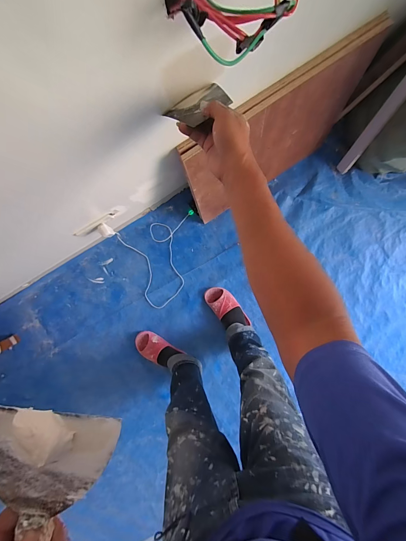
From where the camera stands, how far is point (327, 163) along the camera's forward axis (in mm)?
1146

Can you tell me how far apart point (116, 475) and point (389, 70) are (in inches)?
77.84

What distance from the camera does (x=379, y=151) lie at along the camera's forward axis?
0.97 metres

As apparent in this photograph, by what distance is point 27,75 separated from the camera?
282 millimetres

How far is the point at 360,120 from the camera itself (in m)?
1.01

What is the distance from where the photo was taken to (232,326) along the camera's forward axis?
3.693 ft

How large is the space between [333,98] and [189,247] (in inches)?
28.56

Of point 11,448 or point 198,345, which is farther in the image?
point 198,345

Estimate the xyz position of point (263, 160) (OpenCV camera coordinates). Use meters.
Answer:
(0.208, -0.375, 0.895)

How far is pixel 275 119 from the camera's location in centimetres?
71.8

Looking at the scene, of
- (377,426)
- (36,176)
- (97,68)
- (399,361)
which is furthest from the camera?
(399,361)

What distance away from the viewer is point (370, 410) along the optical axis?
19.3cm

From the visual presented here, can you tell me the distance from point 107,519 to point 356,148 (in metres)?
2.00

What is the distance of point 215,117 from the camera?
1.275 ft

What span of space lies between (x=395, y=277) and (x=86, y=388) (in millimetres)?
1499

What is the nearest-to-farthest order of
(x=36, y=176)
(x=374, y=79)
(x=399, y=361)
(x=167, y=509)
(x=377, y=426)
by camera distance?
1. (x=377, y=426)
2. (x=36, y=176)
3. (x=167, y=509)
4. (x=374, y=79)
5. (x=399, y=361)

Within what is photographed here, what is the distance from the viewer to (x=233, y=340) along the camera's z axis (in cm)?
105.7

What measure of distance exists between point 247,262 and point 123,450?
1.34 m

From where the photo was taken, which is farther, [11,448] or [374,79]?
[374,79]

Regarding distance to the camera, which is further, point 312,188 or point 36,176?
point 312,188

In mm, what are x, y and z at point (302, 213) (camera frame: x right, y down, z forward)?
(438, -253, 1153)

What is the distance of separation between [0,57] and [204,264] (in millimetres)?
955

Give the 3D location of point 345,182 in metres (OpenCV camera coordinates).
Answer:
(0.628, -0.387, 1.151)
